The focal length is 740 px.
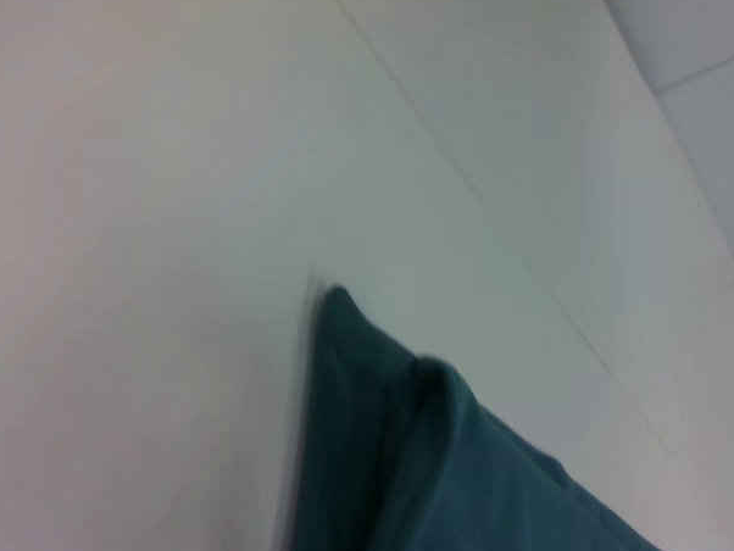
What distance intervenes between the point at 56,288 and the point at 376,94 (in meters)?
0.202

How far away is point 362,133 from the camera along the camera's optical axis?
1.050 ft

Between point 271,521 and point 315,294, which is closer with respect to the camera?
point 271,521

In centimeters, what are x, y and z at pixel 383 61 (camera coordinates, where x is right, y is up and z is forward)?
(0.8, 10.3, 35.9)

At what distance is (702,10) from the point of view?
0.875 meters

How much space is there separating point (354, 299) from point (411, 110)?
133 millimetres

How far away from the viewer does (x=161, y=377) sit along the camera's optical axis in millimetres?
193

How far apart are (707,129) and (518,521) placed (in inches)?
32.39

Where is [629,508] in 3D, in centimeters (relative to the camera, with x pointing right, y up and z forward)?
(15.7, -14.0, 44.8)

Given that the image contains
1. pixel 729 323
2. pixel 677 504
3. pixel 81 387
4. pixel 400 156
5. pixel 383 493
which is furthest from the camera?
pixel 729 323

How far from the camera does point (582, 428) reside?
0.426 m

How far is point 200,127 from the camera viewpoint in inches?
9.25

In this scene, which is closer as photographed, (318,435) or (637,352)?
(318,435)

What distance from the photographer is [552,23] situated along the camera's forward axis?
66.0 centimetres

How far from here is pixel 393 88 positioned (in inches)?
14.14

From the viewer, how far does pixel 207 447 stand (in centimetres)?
20.0

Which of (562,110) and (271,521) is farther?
(562,110)

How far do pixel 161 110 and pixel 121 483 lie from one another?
4.30 inches

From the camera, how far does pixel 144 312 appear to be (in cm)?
19.5

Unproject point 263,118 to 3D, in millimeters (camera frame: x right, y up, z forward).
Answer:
(-37, 56, 265)

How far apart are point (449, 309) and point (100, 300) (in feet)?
0.602

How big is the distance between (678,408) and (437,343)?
1.247 feet

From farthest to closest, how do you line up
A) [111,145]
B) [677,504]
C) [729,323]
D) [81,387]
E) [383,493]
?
[729,323] → [677,504] → [383,493] → [111,145] → [81,387]
